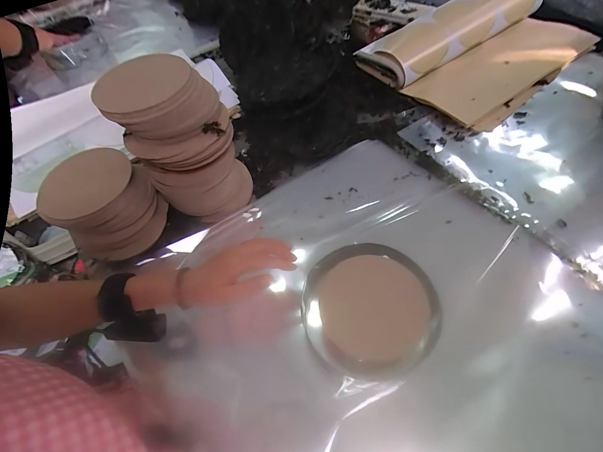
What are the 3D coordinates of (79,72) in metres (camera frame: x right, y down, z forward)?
(-0.612, -0.423, 0.835)

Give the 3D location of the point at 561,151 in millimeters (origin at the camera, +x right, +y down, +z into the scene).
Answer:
(505, -144, 589)

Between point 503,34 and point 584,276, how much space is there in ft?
2.097

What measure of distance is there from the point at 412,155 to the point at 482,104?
0.710ft

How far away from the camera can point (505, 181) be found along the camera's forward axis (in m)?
0.561

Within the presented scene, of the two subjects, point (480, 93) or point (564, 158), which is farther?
point (480, 93)

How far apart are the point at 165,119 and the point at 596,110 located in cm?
87.7

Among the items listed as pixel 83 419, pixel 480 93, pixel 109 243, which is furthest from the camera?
pixel 480 93

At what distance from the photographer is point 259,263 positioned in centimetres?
36.1

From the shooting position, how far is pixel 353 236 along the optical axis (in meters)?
0.496

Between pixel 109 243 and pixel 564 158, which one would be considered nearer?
pixel 109 243

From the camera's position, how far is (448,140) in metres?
0.625

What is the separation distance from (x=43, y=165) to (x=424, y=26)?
0.878 meters

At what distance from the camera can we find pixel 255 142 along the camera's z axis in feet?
2.128

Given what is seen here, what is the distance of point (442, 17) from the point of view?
2.394 ft

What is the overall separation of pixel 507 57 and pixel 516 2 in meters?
0.190

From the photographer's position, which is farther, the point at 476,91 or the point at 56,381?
the point at 476,91

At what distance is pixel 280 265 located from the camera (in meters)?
0.369

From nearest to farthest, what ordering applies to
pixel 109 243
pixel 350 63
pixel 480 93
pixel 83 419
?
pixel 83 419, pixel 109 243, pixel 480 93, pixel 350 63

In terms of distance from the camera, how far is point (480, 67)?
715 millimetres

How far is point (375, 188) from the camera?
0.566 m

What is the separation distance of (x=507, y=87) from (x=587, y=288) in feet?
1.509

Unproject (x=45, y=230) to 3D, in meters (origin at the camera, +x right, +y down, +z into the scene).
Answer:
(-1.077, 0.019, 1.274)
